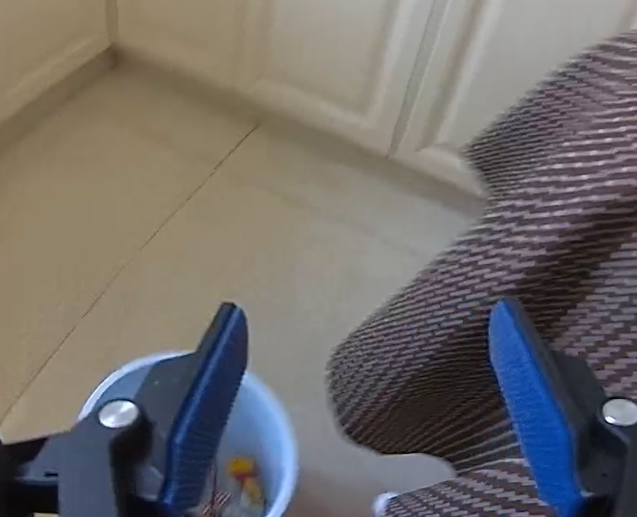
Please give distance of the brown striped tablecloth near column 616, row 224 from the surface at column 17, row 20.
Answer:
~1.145 metres.
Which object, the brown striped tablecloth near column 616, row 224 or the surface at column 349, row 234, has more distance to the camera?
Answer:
The surface at column 349, row 234.
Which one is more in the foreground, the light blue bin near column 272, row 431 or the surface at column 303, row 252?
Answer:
The light blue bin near column 272, row 431.
